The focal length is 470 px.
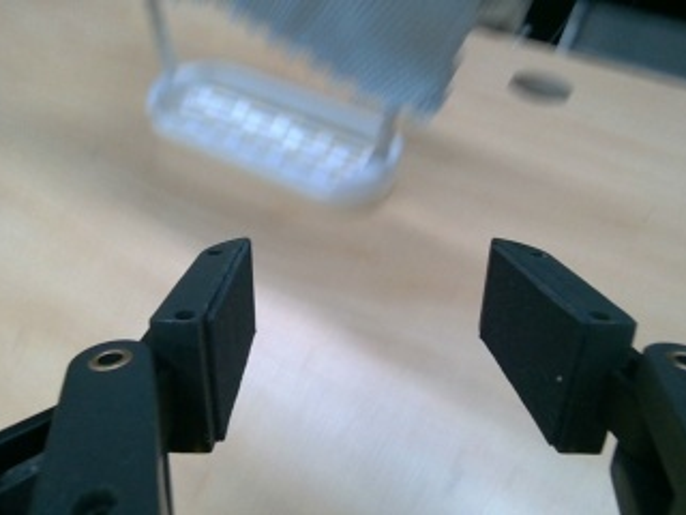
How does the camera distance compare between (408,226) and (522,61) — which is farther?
(522,61)

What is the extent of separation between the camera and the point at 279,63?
1.277 feet

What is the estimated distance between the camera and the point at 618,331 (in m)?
0.074

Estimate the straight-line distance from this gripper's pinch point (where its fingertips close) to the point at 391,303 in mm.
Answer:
108

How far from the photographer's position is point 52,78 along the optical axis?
1.146ft

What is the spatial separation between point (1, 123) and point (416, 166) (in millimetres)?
277

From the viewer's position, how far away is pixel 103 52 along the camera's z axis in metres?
0.385

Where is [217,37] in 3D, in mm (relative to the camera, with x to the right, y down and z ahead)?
(-114, -200, 419)

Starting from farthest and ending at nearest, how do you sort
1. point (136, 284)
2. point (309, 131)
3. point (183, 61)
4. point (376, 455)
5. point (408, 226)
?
point (183, 61) → point (309, 131) → point (408, 226) → point (136, 284) → point (376, 455)

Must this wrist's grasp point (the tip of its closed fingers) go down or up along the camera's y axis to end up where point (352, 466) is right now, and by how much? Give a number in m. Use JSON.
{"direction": "down", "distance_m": 0.068}

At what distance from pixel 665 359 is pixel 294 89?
0.336m

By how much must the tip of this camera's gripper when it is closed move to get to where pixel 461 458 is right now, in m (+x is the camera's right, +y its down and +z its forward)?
(0.037, 0.067, 0.059)

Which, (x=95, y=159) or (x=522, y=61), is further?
(x=522, y=61)

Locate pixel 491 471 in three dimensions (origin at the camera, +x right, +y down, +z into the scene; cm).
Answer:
(5.4, 7.7, 16.9)

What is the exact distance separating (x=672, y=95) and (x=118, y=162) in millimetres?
431

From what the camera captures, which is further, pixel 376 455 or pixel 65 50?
pixel 65 50

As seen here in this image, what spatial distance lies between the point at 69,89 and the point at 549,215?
1.130 ft

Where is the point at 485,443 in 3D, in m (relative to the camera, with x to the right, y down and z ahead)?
(0.053, 0.070, 0.175)

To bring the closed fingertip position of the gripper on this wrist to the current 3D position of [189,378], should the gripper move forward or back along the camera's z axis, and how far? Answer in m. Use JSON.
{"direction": "back", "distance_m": 0.040}

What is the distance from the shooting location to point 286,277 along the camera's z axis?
0.225 m

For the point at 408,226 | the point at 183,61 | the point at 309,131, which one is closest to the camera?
the point at 408,226

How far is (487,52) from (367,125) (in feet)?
0.719

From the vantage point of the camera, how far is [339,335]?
20.3 centimetres

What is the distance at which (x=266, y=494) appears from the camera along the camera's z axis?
0.518ft

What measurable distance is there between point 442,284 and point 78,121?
264mm

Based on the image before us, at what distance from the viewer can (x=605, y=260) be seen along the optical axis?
247 millimetres

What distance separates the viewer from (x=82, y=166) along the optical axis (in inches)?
10.85
